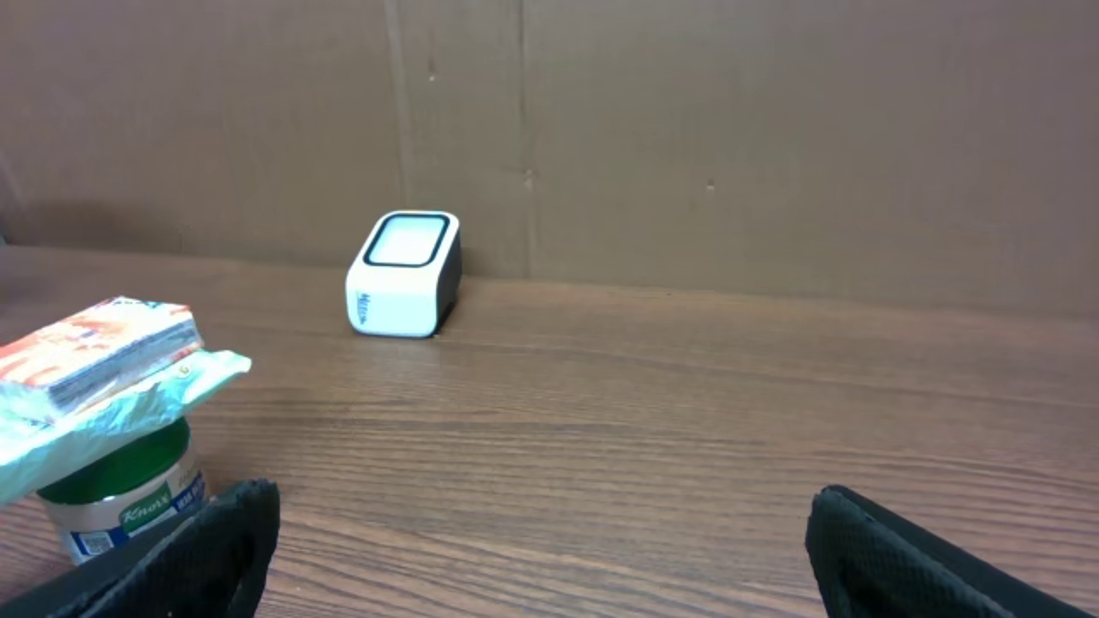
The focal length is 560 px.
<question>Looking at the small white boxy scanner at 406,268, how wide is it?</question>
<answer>Maybe 11.1 centimetres.</answer>
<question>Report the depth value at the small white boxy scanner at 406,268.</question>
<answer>Approximately 52.0 centimetres.</answer>
